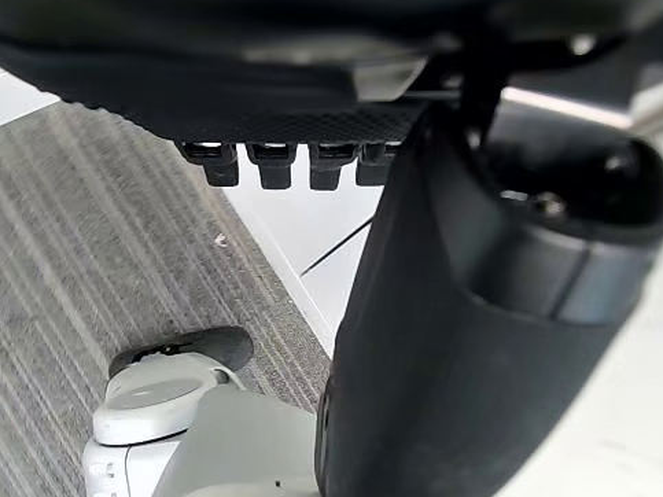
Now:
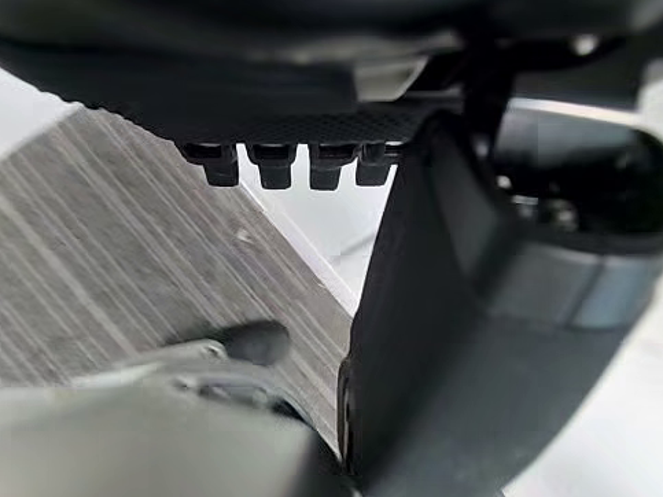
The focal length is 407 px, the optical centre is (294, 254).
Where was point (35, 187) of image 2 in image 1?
[21, 163]
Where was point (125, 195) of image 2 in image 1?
[110, 184]
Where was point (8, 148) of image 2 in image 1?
[3, 123]
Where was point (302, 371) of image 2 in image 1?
[260, 386]
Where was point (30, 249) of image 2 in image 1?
[5, 222]
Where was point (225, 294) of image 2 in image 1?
[193, 295]
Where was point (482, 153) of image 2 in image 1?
on the gripper
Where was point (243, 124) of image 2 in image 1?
on the gripper
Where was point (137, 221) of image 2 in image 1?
[118, 211]
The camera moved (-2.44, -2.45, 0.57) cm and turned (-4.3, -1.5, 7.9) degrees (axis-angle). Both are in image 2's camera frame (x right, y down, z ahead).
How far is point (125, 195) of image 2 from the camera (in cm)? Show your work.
Same point in image 1: (110, 184)
Lens distortion: small
Without the rotation = (110, 184) rotated by (4.3, 1.5, -7.9) degrees = (110, 179)
Disparity in y = 179 - 195 = -16 px
Pixels from centre = 179 - 254 = -75 px
Depth = (focal length * move down - pixels from centre * move ahead) / disparity = (407 * (-2.45) - (-75) * 0.57) / (-16) = (-997.15 - (-42.75)) / (-16) = -954.4 / (-16) = 59.6 cm
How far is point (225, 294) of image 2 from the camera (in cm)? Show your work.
Same point in image 1: (193, 295)
Lens distortion: small
Without the rotation = (193, 295) rotated by (4.3, 1.5, -7.9) degrees = (209, 277)
Disparity in y = 277 - 294 = -17 px
Pixels from centre = 277 - 254 = 23 px
Depth = (focal length * move down - pixels from centre * move ahead) / disparity = (407 * (-2.45) - 23 * 0.57) / (-17) = (-997.15 - 13.11) / (-17) = -1010.26 / (-17) = 59.4 cm
